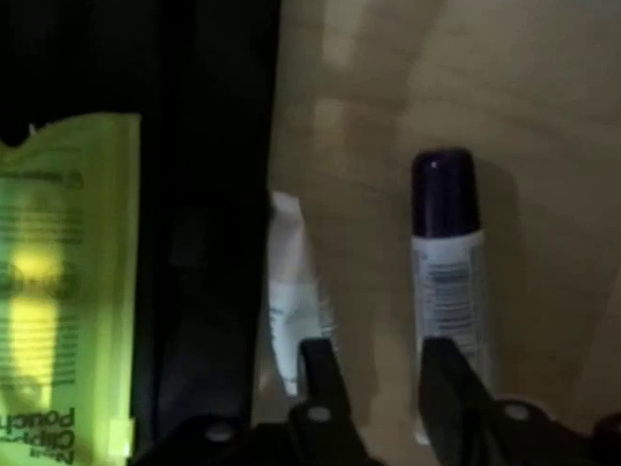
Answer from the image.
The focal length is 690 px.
Depth estimate for the small white tube located at column 292, row 280, please. Report lengths in millimeters. Answer in JSON.
=> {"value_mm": 195}
Compute the depth of the dark purple cap located at column 444, row 196 in camera coordinates. Report lengths in millimeters. Answer in JSON.
=> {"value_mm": 177}
how wide would u say the dark purple cap located at column 444, row 196 is
Report lengths in millimeters. Answer in JSON.
=> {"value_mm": 16}
Guess how far the yellow-green pouch located at column 16, row 299 is from the lens. Report lengths in millimeters. Answer in JSON.
=> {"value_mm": 173}
How far back from the lens is the black case located at column 209, row 241? Report lengths in millimeters. Answer in JSON.
=> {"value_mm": 186}
Okay, and how long is the dark purple cap located at column 444, row 196? Report lengths in millimeters. Answer in JSON.
=> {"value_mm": 23}
